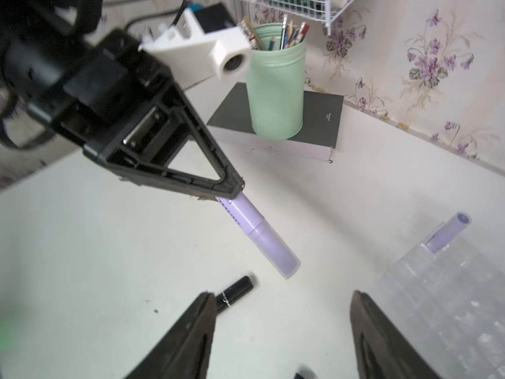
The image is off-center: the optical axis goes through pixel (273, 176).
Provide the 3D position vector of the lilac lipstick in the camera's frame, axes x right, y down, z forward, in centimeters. (-1.3, 3.9, 15.6)
